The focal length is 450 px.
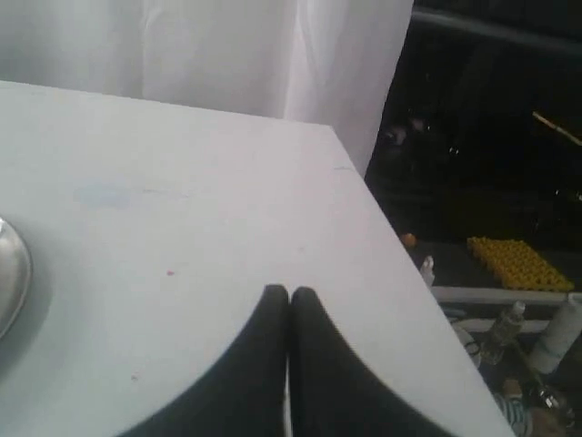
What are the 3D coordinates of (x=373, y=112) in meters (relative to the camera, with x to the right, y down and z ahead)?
(0.142, -0.147, 0.765)

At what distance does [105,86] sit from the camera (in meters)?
0.650

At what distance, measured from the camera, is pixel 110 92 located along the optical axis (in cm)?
65.7

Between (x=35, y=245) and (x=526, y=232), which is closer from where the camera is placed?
(x=35, y=245)

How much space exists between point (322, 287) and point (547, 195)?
1.579 m

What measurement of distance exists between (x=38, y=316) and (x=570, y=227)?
6.010 feet

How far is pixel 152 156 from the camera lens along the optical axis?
53.1 centimetres

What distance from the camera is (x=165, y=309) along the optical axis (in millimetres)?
341

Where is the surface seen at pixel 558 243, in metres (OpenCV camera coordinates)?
(1.005, 0.167, 1.692)

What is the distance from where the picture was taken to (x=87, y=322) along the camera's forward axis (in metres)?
0.326

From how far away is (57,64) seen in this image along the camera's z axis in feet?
2.031

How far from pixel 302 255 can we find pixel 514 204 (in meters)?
1.464

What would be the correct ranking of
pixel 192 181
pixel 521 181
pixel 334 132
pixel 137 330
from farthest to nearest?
pixel 521 181 > pixel 334 132 > pixel 192 181 > pixel 137 330

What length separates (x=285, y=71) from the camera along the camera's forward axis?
0.698 metres

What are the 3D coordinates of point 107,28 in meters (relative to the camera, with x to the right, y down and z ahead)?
(-0.246, -0.229, 0.610)

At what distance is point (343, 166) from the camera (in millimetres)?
620

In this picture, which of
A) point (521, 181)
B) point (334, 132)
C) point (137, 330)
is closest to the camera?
point (137, 330)

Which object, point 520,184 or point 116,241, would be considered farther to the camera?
point 520,184

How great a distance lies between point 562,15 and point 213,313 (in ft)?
3.744

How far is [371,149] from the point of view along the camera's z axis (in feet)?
2.636

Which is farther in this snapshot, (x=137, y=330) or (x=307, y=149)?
(x=307, y=149)

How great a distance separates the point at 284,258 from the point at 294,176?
0.166 meters

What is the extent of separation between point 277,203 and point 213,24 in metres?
0.303
